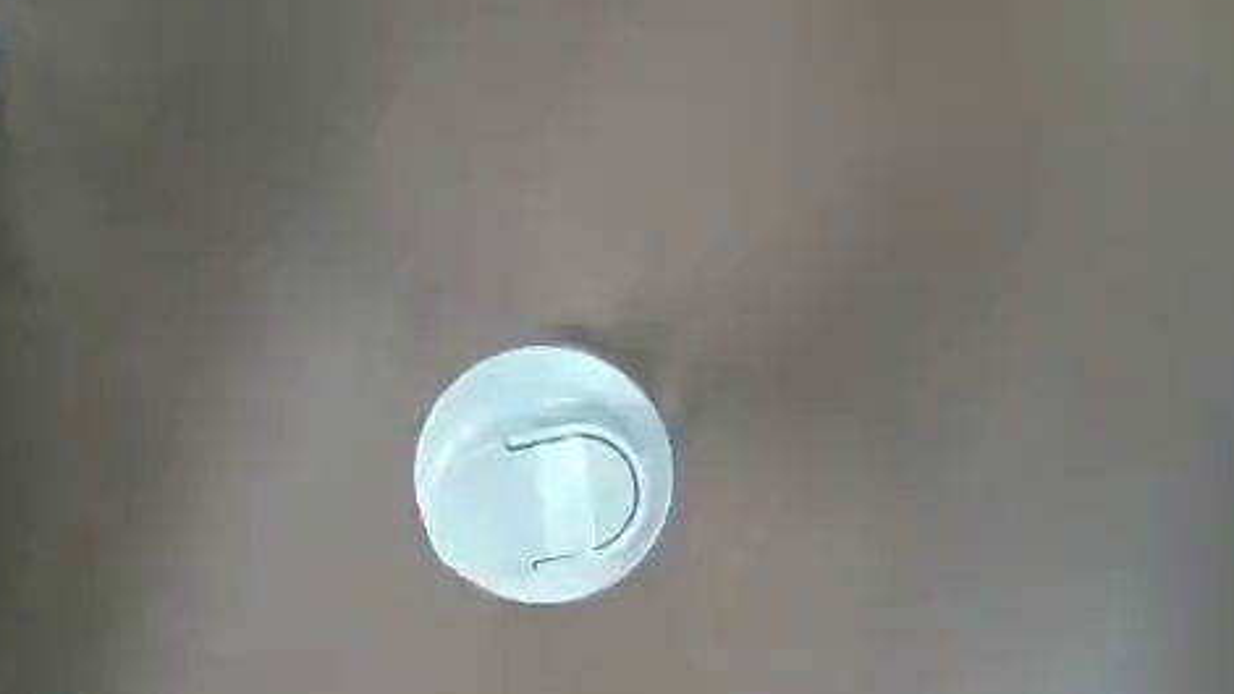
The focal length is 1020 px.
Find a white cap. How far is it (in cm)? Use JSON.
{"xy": [546, 449], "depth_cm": 20.2}
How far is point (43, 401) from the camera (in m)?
0.460
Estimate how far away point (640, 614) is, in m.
0.465
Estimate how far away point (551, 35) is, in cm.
44.5
